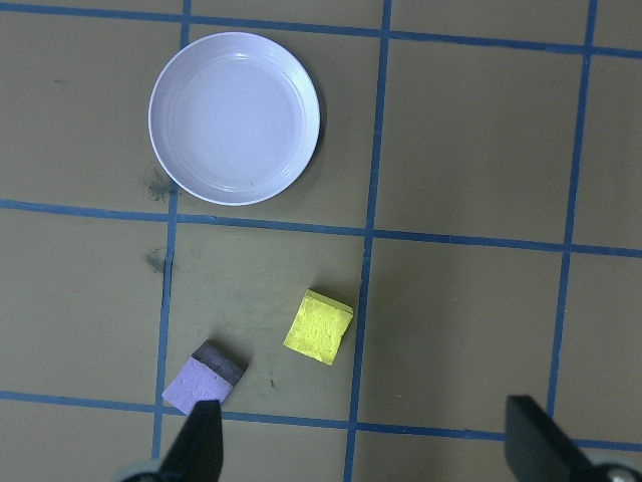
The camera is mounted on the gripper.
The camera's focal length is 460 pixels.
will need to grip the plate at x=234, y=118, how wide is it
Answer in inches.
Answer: 7.9
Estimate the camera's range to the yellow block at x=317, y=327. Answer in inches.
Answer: 20.1
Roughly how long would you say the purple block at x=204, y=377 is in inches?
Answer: 3.5
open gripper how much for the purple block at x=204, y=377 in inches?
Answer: 2.4
